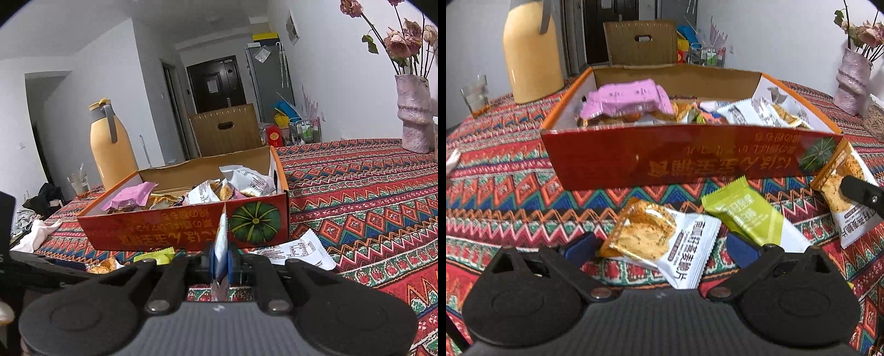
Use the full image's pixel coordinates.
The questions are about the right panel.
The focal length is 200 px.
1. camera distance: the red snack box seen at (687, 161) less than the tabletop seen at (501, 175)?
yep
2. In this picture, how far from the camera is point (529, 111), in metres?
Its depth is about 0.337 m.
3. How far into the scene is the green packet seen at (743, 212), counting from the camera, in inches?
Approximately 6.0 in.
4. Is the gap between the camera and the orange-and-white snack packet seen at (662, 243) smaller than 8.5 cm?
nope
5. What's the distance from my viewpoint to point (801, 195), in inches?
Depth: 7.5 in.
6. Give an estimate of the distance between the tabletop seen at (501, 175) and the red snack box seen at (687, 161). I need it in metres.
I get 0.229 m.
